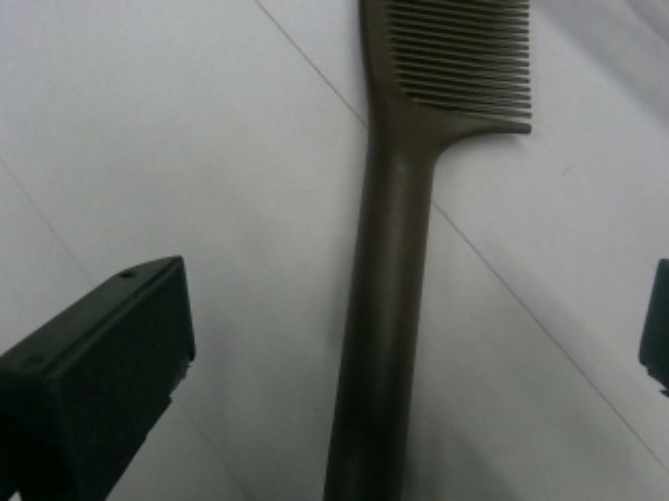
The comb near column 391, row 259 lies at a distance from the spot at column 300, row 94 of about 2.3 inches.
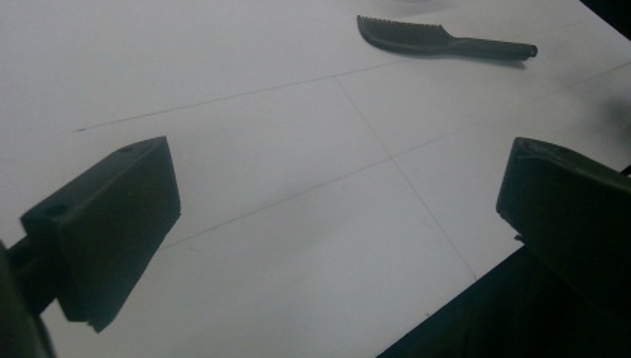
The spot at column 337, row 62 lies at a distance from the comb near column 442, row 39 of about 5.5 inches.
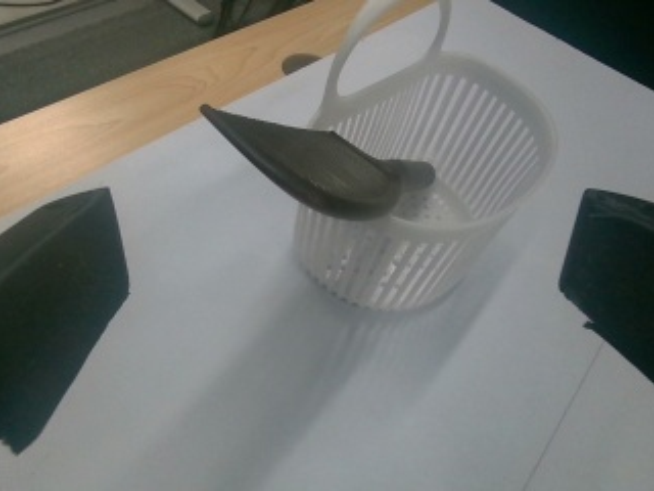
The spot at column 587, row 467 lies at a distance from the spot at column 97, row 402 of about 9.6 inches.
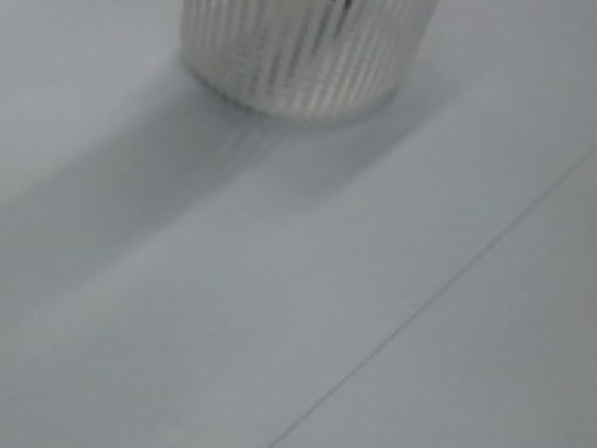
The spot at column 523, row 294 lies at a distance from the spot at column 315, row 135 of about 4.6 inches.
